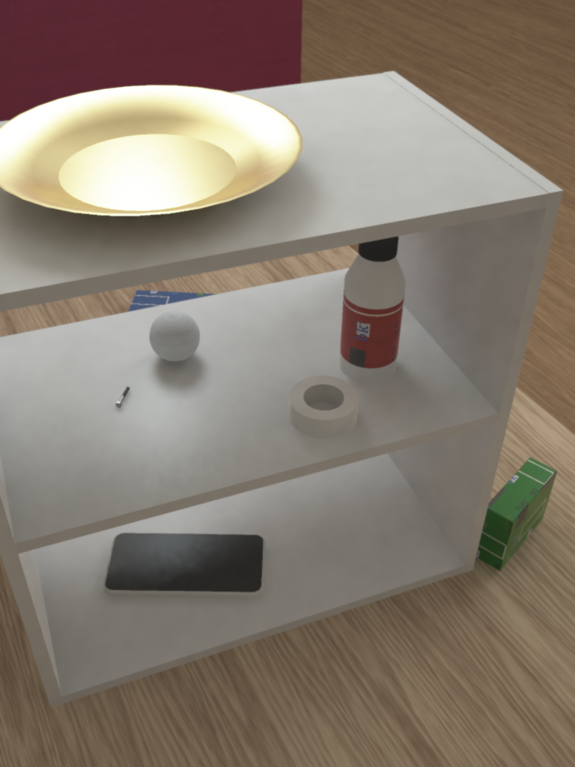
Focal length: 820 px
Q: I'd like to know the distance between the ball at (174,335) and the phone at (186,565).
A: approximately 22.6cm
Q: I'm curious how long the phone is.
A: approximately 14.6cm
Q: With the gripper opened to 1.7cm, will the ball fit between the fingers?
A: no
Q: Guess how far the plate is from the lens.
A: approximately 57.4cm
